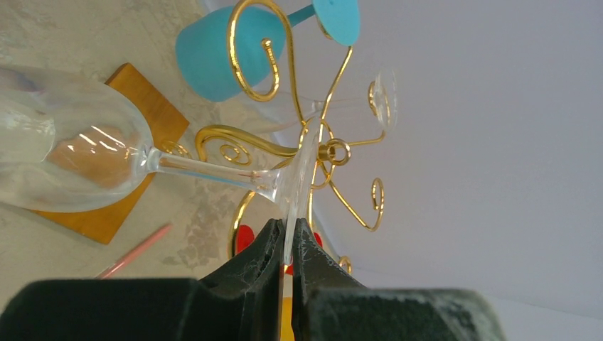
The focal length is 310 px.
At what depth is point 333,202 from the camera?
823mm

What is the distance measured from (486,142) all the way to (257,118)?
0.43 m

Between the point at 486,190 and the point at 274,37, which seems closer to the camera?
the point at 274,37

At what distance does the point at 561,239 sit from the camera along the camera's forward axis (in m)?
0.59

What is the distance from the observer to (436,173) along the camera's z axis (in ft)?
1.97

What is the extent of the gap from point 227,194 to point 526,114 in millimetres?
513

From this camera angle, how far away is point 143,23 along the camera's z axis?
43.8cm

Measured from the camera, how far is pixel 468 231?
68.3 cm

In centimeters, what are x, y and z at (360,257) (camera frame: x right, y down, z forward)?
(17.4, 27.0, 98.3)

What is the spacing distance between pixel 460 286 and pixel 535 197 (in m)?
0.42

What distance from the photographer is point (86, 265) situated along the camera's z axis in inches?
15.21

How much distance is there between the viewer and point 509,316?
78.8 cm

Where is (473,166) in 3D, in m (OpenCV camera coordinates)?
(0.304, -0.013, 0.551)

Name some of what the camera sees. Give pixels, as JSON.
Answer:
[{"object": "wine glass", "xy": [85, 142]}]

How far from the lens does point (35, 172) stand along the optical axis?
0.12 meters

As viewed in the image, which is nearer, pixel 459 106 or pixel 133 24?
pixel 133 24

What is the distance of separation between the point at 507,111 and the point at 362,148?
26.3 centimetres

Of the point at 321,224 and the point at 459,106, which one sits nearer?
the point at 459,106
